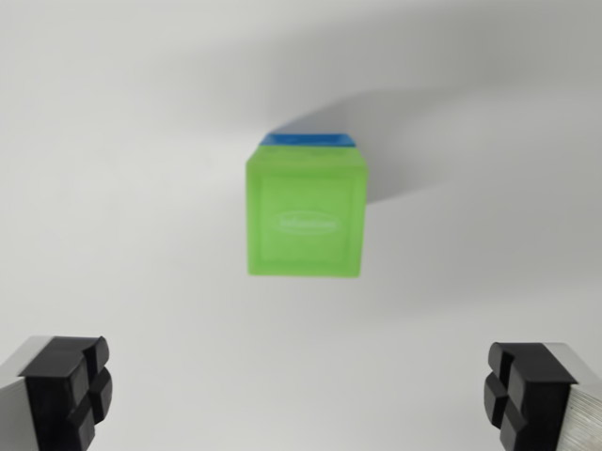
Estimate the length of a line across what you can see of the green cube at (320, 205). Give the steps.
Physical size ≈ 5.2 cm
Endpoints: (247, 205), (364, 205)
Size in pixels = 364 − 247 = 117 px
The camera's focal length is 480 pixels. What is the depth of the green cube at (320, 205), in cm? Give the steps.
Depth = focal length × physical size / size in pixels = 480 × 5.2 / 117 = 21.3 cm
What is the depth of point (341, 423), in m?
0.38
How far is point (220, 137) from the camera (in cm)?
31.1
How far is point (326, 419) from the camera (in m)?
0.38
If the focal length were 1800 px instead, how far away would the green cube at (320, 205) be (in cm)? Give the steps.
Depth = focal length × physical size / size in pixels = 1800 × 5.2 / 117 = 80.0 cm
